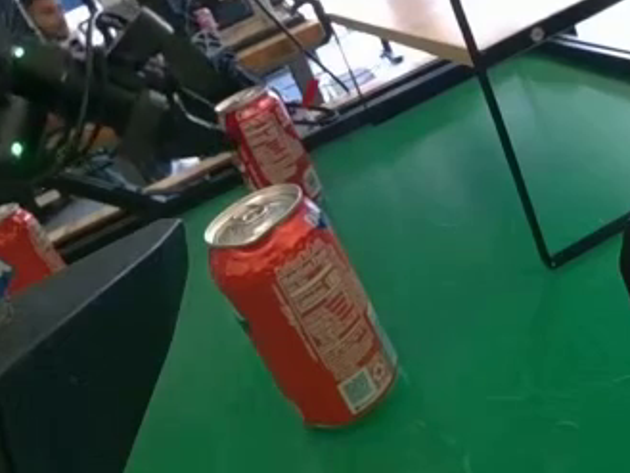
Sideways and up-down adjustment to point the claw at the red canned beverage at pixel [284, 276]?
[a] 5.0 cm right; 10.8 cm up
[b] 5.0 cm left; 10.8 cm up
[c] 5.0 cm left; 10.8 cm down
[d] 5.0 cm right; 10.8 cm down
c
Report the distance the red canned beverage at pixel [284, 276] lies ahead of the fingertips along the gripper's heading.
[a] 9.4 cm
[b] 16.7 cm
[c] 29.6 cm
b
